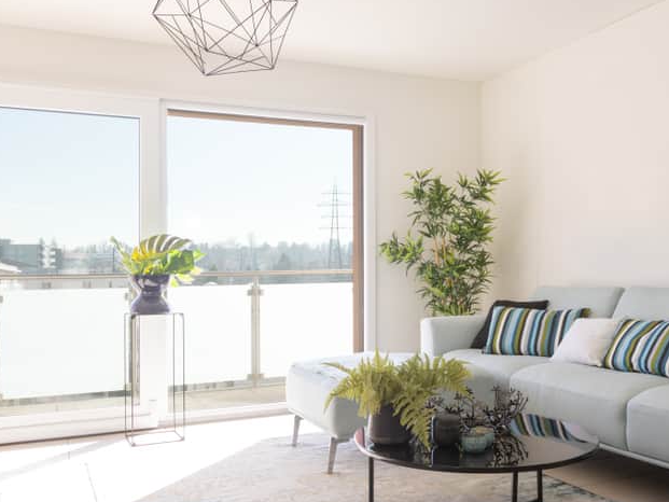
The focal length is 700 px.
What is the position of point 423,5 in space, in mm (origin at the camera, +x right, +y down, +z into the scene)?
(538, -1461, 4177)

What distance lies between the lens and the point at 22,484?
3528 millimetres

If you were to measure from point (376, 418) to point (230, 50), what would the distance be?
330 cm

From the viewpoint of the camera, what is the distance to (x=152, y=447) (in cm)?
423

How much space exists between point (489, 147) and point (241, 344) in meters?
2.59

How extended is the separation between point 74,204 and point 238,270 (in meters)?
1.37

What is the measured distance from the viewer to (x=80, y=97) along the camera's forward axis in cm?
467

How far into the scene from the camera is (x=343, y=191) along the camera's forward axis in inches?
224

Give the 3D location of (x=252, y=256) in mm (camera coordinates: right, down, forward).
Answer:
(-640, 49, 5624)

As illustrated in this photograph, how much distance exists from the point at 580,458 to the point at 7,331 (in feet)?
11.9

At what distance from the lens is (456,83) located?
580 centimetres

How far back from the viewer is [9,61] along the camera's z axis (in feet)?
14.8

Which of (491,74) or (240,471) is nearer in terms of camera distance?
(240,471)

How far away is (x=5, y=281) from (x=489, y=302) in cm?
355

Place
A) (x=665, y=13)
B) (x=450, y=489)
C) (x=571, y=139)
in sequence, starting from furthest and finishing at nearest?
(x=571, y=139) → (x=665, y=13) → (x=450, y=489)

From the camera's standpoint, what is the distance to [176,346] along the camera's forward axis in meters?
5.04

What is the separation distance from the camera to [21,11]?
4.30 m

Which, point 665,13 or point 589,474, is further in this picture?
point 665,13

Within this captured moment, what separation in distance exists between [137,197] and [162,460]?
1795 mm

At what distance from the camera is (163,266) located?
439 centimetres

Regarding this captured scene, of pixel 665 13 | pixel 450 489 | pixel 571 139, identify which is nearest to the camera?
pixel 450 489

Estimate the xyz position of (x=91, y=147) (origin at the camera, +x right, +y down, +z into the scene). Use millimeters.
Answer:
(-1580, -677, 4746)

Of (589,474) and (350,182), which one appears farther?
(350,182)
